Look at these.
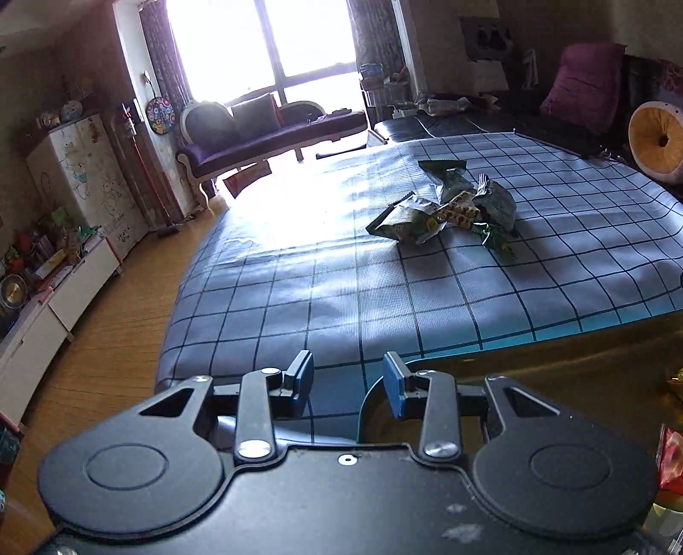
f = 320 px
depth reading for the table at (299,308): 10.6 in
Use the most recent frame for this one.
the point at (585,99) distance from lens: 47.7 in
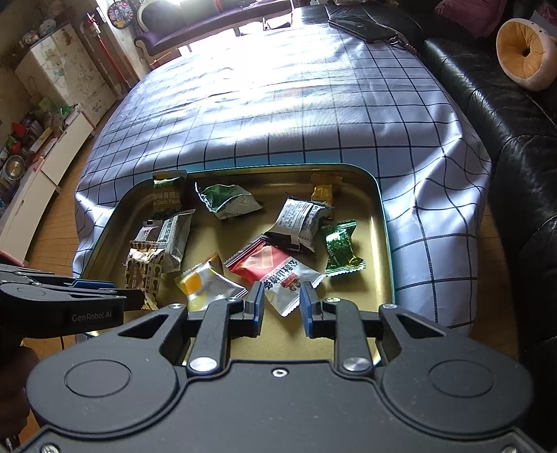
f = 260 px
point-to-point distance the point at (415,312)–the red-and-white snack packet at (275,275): 4.5 in
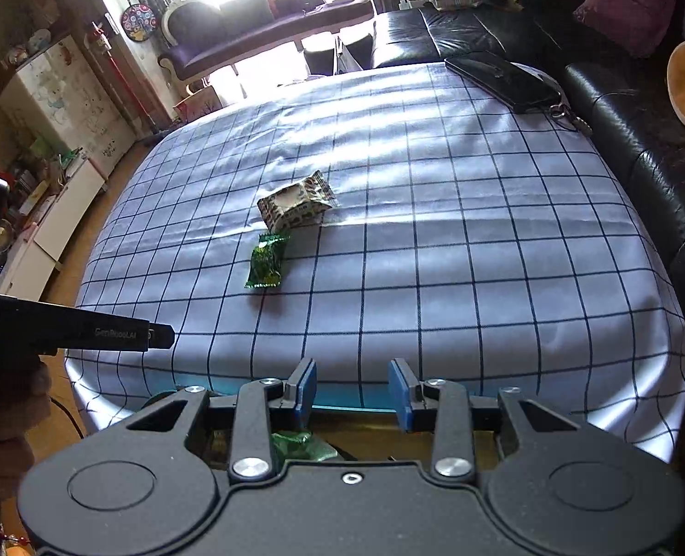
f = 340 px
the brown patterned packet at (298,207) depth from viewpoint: 11.9 in
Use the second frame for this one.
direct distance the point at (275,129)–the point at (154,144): 7.9 in
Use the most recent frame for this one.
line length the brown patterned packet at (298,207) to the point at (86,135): 106.4 in
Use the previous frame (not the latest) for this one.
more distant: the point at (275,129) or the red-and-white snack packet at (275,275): The point at (275,129)
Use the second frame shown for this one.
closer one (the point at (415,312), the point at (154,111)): The point at (415,312)
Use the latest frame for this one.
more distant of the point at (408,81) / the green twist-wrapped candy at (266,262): The point at (408,81)
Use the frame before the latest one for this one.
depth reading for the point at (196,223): 11.2 in
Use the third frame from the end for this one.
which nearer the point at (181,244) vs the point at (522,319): The point at (522,319)
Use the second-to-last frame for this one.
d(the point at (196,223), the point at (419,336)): 10.2 in
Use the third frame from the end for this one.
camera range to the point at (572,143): 16.2 in
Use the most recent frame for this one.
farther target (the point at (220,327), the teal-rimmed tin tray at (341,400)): The point at (220,327)
